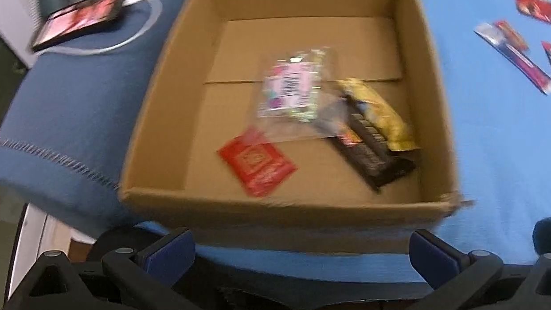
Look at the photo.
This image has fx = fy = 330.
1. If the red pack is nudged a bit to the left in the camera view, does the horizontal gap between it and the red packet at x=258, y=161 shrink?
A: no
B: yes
B
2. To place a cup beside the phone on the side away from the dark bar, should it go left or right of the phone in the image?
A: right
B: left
B
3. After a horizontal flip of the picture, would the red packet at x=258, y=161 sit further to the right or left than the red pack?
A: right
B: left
A
